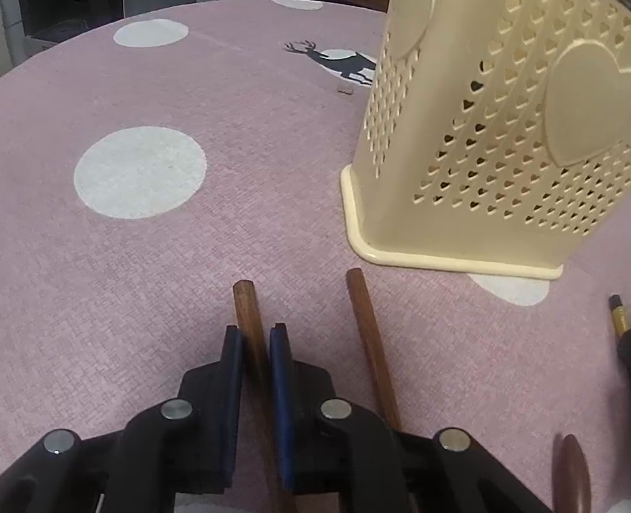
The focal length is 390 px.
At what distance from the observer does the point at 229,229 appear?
162mm

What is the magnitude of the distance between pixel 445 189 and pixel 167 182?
0.125m

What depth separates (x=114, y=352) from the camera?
118 millimetres

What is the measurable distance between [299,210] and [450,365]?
96 mm

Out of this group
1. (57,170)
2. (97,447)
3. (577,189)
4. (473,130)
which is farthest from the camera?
(57,170)

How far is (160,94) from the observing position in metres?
0.217

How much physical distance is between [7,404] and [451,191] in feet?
0.593

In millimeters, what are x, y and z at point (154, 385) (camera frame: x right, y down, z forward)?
(-53, 44, 115)

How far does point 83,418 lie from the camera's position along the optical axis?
0.101 meters

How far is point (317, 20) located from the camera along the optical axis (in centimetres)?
35.7

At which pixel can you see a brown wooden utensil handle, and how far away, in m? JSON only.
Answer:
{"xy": [244, 303], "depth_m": 0.140}

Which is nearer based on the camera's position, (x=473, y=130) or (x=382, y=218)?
(x=473, y=130)

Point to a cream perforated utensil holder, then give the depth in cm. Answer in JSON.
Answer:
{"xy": [530, 112], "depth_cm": 10.5}

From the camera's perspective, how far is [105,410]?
0.105m

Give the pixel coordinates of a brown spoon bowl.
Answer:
[574,481]

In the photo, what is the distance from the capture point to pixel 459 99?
0.104m

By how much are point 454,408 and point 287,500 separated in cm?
7.1

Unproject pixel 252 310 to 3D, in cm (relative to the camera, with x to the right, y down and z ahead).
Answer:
(-2.3, 2.0, 13.9)

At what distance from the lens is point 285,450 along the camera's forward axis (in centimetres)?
7.1

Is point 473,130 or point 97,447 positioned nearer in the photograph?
point 97,447
